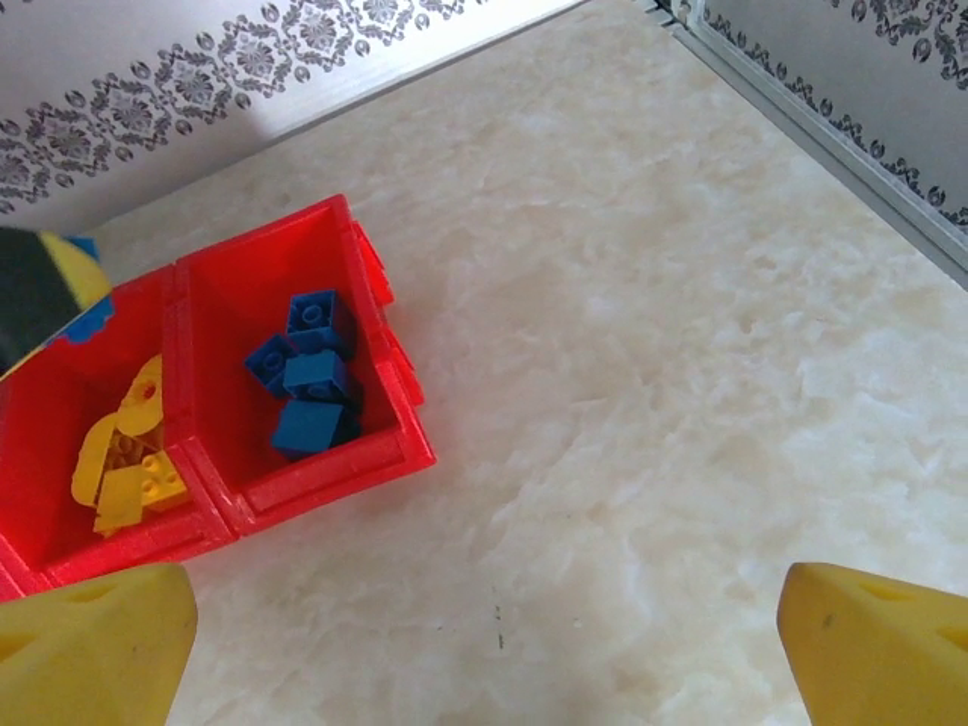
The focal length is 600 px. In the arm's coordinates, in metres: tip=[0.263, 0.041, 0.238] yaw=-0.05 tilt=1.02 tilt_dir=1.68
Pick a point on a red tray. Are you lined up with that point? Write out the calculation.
Red tray: pixel (203, 310)
Going straight down, the gripper lands at: (602, 687)
Error right in the picture ≈ -0.222 m
Error up in the picture ≈ 0.210 m
Picture right, in the arm's axes = (cos(yaw), sin(yaw)) = (cos(-0.05), sin(-0.05)) = (0.999, -0.050)
Picture up, in the arm's axes = (-sin(yaw), cos(yaw)) = (0.050, 0.999)
Move = error right × picture right + error up × picture up = -0.222 × (0.999, -0.050) + 0.210 × (0.050, 0.999) = (-0.211, 0.221) m
Target = tip + move = (0.263, 0.041) + (-0.211, 0.221) = (0.052, 0.262) m
Distance to move = √((-0.211)² + 0.221²) = 0.306 m
Lined up (within 0.02 m)? 0.306 ≥ 0.02, so no
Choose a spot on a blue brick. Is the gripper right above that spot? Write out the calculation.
Blue brick: pixel (266, 363)
Going straight down, the gripper lands at: (602, 687)
Error right in the picture ≈ -0.200 m
Error up in the picture ≈ 0.194 m
Picture right, in the arm's axes = (cos(yaw), sin(yaw)) = (cos(-0.05), sin(-0.05)) = (0.999, -0.050)
Picture up, in the arm's axes = (-sin(yaw), cos(yaw)) = (0.050, 0.999)
Move = error right × picture right + error up × picture up = -0.200 × (0.999, -0.050) + 0.194 × (0.050, 0.999) = (-0.190, 0.204) m
Target = tip + move = (0.263, 0.041) + (-0.190, 0.204) = (0.073, 0.245) m
Distance to move = √((-0.190)² + 0.204²) = 0.279 m
Lined up (within 0.02 m)? 0.279 ≥ 0.02, so no
